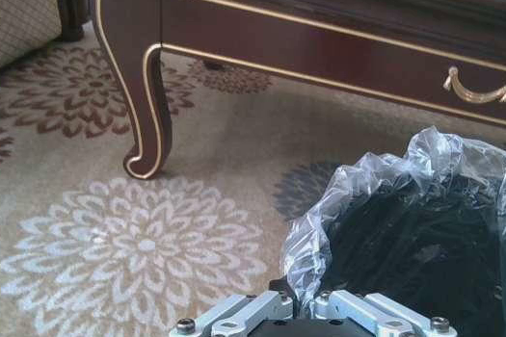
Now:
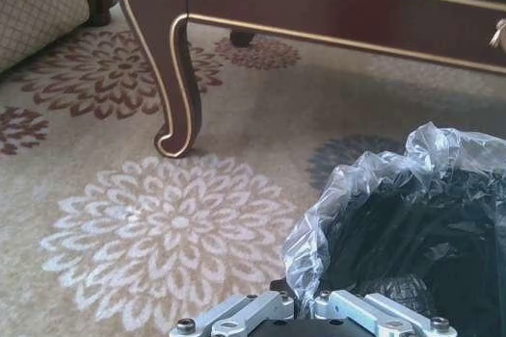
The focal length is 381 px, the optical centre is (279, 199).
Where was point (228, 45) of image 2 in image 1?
[201, 67]
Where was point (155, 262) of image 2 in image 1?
[119, 285]
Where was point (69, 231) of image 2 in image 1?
[31, 253]
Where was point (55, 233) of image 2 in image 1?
[16, 255]
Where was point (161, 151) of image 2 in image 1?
[130, 172]
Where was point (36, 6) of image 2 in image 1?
[6, 21]
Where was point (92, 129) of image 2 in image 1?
[59, 147]
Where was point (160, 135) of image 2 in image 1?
[129, 156]
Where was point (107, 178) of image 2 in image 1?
[73, 198]
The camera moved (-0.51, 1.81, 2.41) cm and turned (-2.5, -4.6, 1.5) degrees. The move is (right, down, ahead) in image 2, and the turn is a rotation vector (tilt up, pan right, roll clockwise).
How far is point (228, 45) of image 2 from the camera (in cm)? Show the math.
Match in image 1: (201, 67)
Lens distortion: small
With the camera's turn undone = (201, 67) rotated by (2.5, 4.6, -1.5) degrees = (228, 52)
Disparity in y = 52 - 45 = 7 px, too small to triangulate
Depth ≈ 135.4 cm
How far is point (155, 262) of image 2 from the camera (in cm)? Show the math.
Match in image 1: (119, 285)
Lens distortion: small
With the camera's turn undone = (119, 285) rotated by (2.5, 4.6, -1.5) degrees = (157, 269)
Disparity in y = 269 - 262 = 7 px, too small to triangulate
Depth ≈ 64.4 cm
